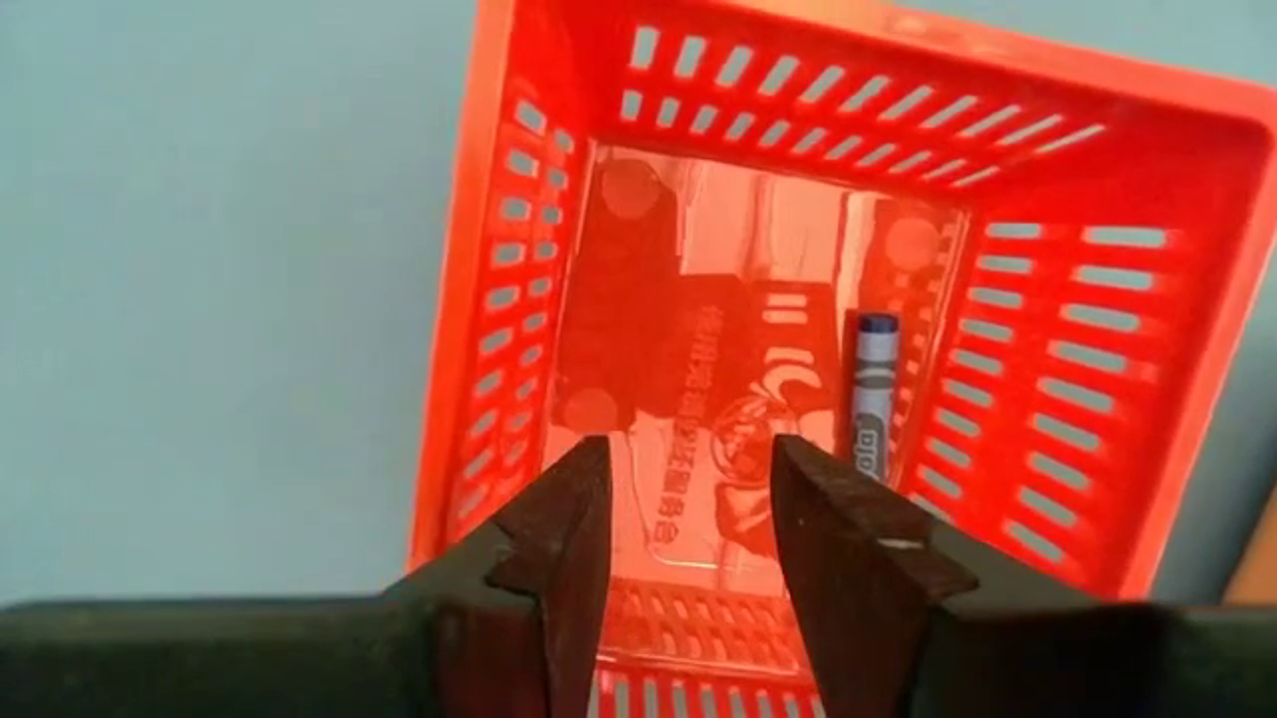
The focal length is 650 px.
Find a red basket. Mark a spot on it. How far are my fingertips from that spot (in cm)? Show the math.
Where the fingertips would meet: at (701, 471), depth: about 10.9 cm
Red basket: at (755, 168), depth: about 13.7 cm
Ahead = object depth - fingertip depth = 13.7 - 10.9 = 2.8 cm
Right of the fingertips: about 1.4 cm
Down from the fingertips: about -5.9 cm
Total distance = sqrt(ahead^2 + right^2 + down^2) = sqrt(2.8^2 + 1.4^2 + (-5.9)^2) = 6.7 cm
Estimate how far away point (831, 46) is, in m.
0.09
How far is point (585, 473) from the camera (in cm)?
8.5
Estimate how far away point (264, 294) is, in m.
0.14
